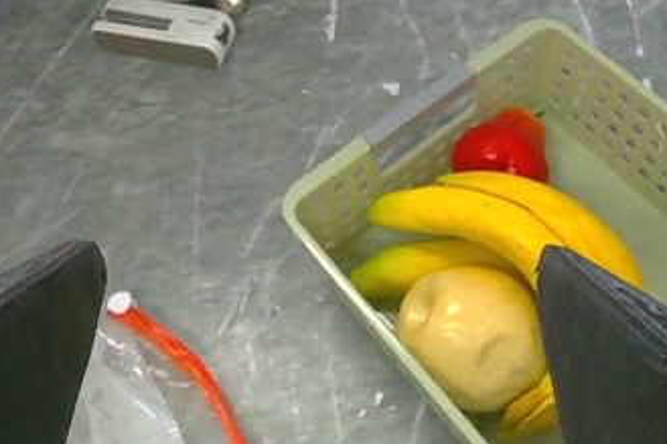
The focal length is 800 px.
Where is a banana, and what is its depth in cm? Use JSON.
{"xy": [574, 222], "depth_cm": 40.2}
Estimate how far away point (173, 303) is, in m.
0.50
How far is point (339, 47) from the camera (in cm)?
59.7
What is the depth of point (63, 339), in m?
0.13
